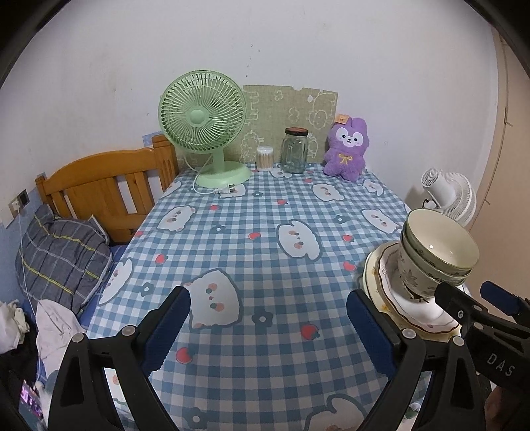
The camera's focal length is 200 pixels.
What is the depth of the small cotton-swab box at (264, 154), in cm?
63.8
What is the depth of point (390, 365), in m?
0.057
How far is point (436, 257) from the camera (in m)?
0.167
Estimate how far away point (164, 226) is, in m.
0.405
